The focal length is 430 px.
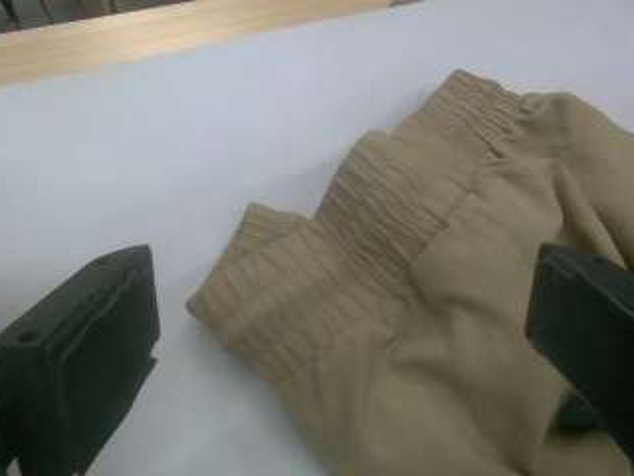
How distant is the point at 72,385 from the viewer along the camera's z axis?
0.064 metres

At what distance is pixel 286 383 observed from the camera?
0.583ft

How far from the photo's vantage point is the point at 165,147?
0.259 metres

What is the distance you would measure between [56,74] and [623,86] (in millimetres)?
458

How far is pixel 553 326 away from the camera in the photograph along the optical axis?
0.276 feet

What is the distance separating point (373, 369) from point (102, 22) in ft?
1.194

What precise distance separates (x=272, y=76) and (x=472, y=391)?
24.6 cm

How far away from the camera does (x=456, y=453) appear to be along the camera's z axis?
0.165 metres

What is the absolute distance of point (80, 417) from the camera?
0.066m

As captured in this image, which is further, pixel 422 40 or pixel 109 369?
pixel 422 40

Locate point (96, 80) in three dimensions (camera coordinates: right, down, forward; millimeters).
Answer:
(-150, -107, 284)

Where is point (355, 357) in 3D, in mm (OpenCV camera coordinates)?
(16, 50, 180)

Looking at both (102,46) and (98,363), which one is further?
(102,46)

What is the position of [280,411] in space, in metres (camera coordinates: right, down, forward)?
(-0.016, 0.074, 0.183)

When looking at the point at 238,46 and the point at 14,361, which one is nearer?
the point at 14,361

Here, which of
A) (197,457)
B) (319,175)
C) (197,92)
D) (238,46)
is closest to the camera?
(197,457)

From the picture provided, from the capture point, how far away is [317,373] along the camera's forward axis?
0.176m

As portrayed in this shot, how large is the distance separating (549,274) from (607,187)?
0.196 metres

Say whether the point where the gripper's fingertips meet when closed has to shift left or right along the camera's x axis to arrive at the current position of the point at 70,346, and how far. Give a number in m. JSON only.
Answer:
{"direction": "left", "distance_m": 0.043}

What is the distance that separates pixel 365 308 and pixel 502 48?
1.000ft

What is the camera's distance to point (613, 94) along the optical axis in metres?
0.366

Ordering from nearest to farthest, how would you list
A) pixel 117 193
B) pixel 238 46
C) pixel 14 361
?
pixel 14 361 → pixel 117 193 → pixel 238 46

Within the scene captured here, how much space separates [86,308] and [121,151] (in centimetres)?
20.9

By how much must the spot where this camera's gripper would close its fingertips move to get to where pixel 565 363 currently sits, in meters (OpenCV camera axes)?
(0.041, 0.016, -0.032)

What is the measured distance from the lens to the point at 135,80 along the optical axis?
29.0 centimetres

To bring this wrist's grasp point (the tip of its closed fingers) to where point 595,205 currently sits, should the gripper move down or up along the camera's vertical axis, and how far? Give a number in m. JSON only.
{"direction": "up", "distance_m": 0.025}

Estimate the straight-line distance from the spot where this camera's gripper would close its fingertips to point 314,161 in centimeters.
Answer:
16.5
